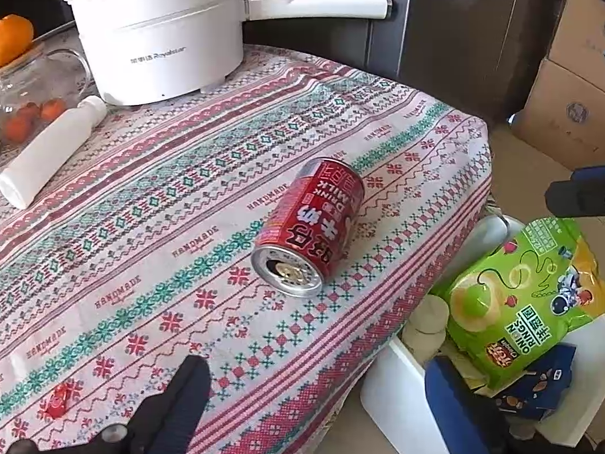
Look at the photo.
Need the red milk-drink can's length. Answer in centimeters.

Approximately 9.6 centimeters.

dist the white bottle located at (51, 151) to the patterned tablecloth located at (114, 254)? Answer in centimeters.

Approximately 17.9 centimeters.

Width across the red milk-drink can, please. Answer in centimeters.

Approximately 4.9 centimeters.

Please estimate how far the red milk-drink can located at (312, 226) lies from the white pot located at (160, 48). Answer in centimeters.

Approximately 29.6 centimeters.

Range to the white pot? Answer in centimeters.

Approximately 30.4 centimeters.

